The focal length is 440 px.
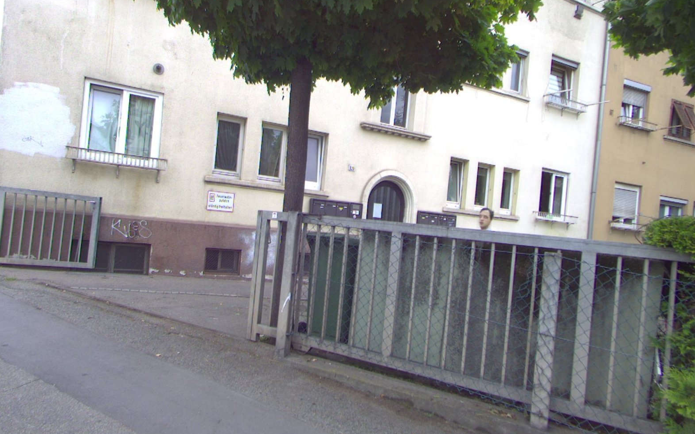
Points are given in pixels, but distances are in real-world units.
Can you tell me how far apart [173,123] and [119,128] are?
0.87 m

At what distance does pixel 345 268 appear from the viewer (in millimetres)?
3878

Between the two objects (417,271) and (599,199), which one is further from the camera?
(599,199)

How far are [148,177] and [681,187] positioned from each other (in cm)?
1577

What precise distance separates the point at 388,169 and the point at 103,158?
18.2ft

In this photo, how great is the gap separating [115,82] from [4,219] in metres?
2.63

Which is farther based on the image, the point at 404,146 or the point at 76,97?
the point at 404,146

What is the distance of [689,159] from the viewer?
14752 millimetres

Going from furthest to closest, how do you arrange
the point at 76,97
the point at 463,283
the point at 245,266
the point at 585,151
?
the point at 585,151, the point at 245,266, the point at 76,97, the point at 463,283

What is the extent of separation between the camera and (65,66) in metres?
6.65

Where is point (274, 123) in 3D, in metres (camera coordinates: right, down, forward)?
(-1.41, -1.72, 8.32)

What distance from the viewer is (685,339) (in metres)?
2.72

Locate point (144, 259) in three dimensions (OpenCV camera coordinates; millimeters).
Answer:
(-3504, 714, 7357)

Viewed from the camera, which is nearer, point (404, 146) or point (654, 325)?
point (654, 325)

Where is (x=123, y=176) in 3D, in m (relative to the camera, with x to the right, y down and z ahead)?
(-3.74, -0.64, 7.09)

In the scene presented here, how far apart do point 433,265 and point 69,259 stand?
5.89 metres

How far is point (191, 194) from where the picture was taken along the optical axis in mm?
7622

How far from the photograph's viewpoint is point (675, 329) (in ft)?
8.97

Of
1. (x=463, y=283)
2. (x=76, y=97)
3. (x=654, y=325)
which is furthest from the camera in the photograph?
(x=76, y=97)

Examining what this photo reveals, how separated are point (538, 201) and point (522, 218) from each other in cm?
68

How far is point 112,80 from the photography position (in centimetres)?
696

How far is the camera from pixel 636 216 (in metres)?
12.6

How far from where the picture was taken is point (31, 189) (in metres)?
6.49
